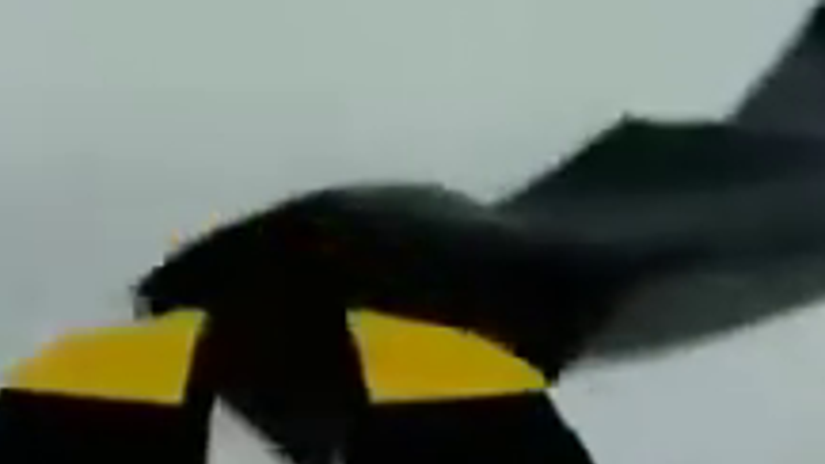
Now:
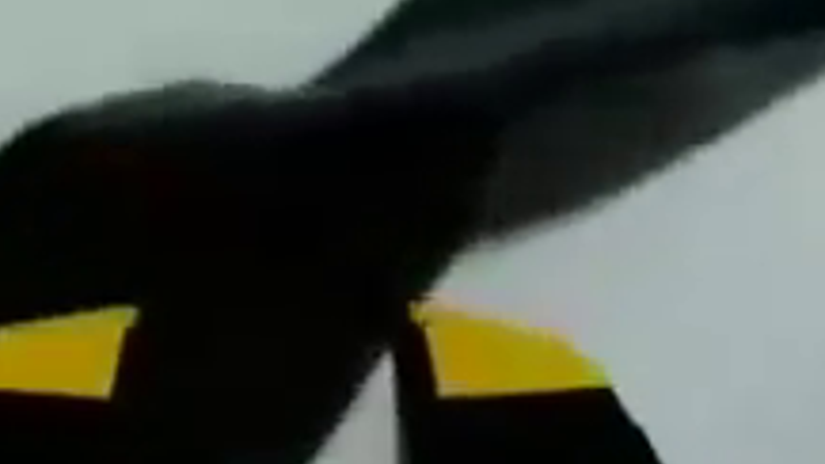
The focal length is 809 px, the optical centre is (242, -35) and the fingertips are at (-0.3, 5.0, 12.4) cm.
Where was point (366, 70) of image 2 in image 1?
[526, 203]
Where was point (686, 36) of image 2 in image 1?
[751, 242]
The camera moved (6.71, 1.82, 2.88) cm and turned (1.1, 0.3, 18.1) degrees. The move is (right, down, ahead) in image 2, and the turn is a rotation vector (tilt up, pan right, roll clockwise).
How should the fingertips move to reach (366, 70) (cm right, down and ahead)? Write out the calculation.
Same point in image 1: (526, 203)
Lens distortion: too large to triangulate
Estimated depth ≈ 17.2 cm
Right of the camera = (x - centre x) × depth / focal length = (366 - 242) × 17.2 / 809 = 2.6 cm
Down from the camera = (y - centre y) × depth / focal length = (70 - (-35)) × 17.2 / 809 = 2.2 cm
From the fingertips = (right, down, depth) - fingertips = (2.6, 2.2, 17.2) - (-0.3, 5.0, 12.4) = (2.9, -2.8, 4.8) cm
Between the fingers? no
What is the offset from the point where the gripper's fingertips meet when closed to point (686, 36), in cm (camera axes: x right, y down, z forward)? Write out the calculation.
Same point in image 1: (751, 242)
Lens distortion: too large to triangulate
Estimated depth ≈ 16.6 cm
Right of the camera ≈ 10.2 cm
Down from the camera ≈ 1.6 cm
From the fingertips = (right, down, depth) - fingertips = (10.2, 1.6, 16.6) - (-0.3, 5.0, 12.4) = (10.5, -3.4, 4.2) cm
Between the fingers? no
